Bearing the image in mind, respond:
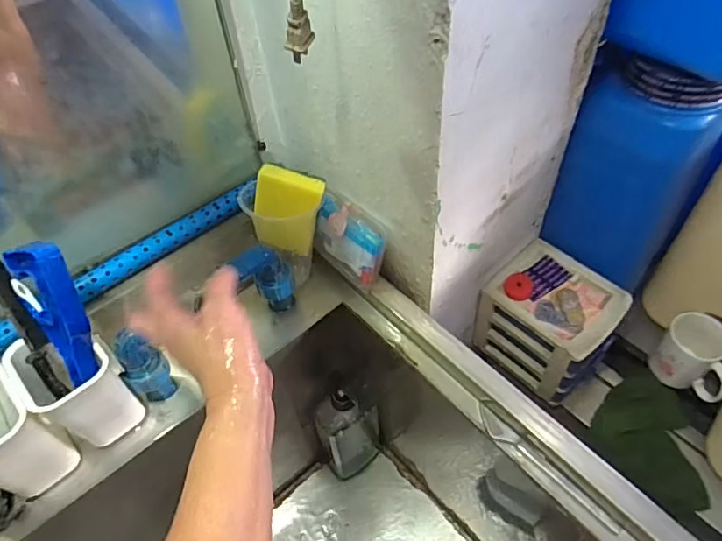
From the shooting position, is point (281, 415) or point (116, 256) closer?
point (116, 256)

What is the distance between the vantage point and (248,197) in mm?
589

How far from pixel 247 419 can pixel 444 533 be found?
62.3 centimetres

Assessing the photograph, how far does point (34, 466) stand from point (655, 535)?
56.9 cm

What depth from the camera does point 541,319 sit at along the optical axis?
26.81 inches

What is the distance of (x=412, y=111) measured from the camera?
0.433m

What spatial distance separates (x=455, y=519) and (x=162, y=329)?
0.665 meters

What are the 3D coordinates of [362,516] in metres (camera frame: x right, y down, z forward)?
(0.003, 0.414, 0.858)

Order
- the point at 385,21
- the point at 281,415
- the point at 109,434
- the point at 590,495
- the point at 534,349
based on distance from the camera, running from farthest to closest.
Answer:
the point at 281,415 → the point at 534,349 → the point at 109,434 → the point at 590,495 → the point at 385,21

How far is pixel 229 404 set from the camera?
0.348 m

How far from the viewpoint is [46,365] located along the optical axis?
50.6 cm

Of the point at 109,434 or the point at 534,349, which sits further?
the point at 534,349

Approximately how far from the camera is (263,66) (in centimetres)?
58.3

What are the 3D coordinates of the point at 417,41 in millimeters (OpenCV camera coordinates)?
(43, -171, 379)

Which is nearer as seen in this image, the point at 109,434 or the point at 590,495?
the point at 590,495

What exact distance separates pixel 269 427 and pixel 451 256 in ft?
0.994

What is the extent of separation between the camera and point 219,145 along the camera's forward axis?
2.018 ft

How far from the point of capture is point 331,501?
0.875m

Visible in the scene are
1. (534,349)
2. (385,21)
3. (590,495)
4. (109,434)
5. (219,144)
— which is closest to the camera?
(385,21)

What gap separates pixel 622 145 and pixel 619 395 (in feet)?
1.191

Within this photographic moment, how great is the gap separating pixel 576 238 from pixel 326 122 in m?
0.420

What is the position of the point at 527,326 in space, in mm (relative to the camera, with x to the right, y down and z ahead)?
(231, 79, 696)

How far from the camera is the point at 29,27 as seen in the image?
984 millimetres
